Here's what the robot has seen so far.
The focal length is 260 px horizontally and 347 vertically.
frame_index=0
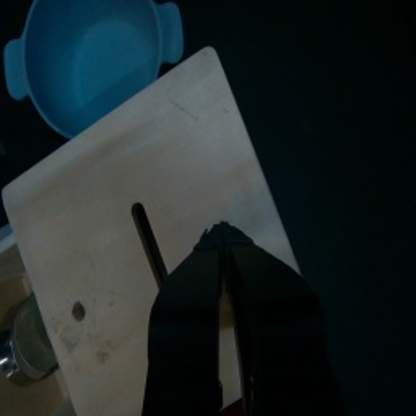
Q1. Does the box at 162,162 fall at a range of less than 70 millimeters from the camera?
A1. no

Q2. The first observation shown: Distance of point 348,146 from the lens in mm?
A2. about 239 millimeters

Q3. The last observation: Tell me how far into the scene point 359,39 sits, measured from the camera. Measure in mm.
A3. about 243 millimeters

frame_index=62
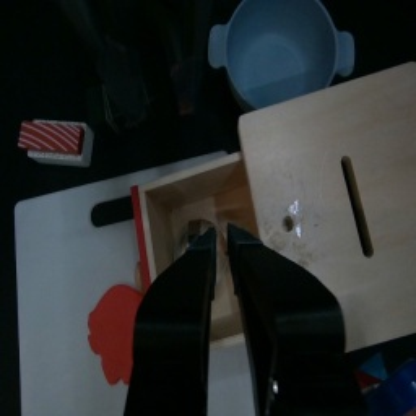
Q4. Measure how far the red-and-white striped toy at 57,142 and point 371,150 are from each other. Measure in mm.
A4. about 316 millimeters

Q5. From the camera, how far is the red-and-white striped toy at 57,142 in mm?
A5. about 293 millimeters

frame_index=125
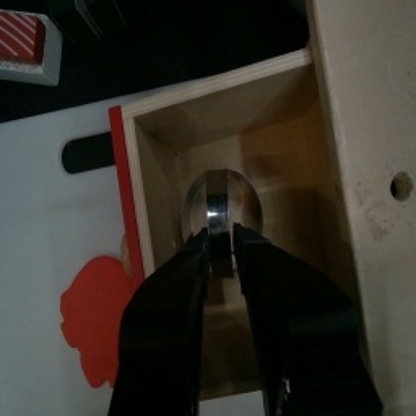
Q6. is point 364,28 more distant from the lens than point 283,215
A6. no

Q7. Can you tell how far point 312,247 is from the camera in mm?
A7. about 186 millimeters

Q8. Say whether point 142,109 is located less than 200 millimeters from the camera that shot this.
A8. yes

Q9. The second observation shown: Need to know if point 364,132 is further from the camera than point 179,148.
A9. no

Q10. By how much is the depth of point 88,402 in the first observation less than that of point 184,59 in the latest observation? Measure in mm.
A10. 62 millimeters

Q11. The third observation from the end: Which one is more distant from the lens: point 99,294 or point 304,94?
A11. point 304,94

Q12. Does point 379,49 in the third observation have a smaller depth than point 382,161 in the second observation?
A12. yes

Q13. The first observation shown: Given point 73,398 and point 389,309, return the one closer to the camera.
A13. point 73,398

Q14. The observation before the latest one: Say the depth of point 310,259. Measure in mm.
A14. about 184 millimeters

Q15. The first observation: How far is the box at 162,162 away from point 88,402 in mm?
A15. about 115 millimeters

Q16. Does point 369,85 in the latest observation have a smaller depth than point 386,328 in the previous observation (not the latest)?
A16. yes

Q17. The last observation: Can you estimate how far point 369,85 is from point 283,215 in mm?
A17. about 94 millimeters

